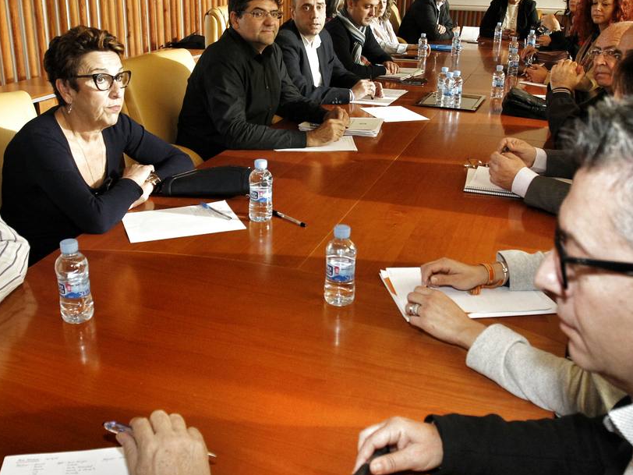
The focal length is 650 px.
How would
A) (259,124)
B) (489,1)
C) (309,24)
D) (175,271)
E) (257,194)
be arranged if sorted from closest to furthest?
(175,271), (257,194), (259,124), (309,24), (489,1)

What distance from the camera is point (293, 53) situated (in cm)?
393

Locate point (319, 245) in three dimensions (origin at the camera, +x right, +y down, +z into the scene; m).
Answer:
(0.01, 0.02, 1.82)

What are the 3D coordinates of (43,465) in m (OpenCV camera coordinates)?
(-0.42, 0.35, 0.99)

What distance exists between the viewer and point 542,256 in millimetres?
1624

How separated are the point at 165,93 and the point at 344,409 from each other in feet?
8.73

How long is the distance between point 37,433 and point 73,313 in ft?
1.23

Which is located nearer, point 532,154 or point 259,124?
point 532,154

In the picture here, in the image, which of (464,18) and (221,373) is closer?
(221,373)

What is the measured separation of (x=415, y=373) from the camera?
1273mm

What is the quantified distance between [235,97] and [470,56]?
3.16 meters

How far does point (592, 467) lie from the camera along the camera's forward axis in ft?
3.59

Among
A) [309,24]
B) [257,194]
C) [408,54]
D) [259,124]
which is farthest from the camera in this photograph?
[408,54]

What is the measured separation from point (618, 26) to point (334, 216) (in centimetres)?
181

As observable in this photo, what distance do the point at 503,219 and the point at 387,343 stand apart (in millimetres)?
862

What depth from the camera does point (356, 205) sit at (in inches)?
84.0

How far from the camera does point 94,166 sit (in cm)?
233

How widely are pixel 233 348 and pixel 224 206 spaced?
2.66ft

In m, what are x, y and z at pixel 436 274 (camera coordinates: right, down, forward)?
(0.28, 0.09, 1.57)

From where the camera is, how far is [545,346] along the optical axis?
1.39m

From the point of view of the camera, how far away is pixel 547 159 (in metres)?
2.56

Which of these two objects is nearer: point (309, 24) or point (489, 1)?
point (309, 24)

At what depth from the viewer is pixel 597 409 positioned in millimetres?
1196
